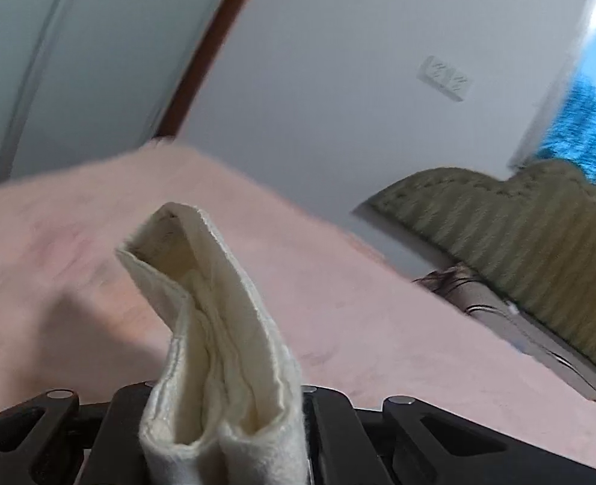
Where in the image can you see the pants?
(213, 340)

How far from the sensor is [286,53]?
5.044 feet

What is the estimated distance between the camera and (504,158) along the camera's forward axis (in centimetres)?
153.5

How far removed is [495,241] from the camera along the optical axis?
5.165ft

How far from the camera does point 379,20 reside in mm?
1479

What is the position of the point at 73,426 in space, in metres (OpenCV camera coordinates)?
(-0.047, 0.039, 0.080)

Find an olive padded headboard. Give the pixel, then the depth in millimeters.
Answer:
(574, 267), 1535 millimeters

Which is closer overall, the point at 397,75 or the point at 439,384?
the point at 439,384

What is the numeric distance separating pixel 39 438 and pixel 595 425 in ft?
3.568

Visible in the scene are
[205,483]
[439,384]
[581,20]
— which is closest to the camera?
[205,483]

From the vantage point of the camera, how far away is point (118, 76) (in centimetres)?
108.3

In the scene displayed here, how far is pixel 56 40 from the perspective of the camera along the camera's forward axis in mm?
752

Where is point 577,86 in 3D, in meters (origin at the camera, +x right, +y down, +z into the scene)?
(1.138, -0.624, 1.458)

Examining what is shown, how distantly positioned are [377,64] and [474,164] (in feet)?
1.656

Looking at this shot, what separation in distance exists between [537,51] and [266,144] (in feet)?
3.715

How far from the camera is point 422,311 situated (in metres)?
0.761

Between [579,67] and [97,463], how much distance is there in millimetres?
1951

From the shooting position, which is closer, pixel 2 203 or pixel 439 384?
pixel 2 203

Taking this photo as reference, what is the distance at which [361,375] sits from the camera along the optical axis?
0.478m
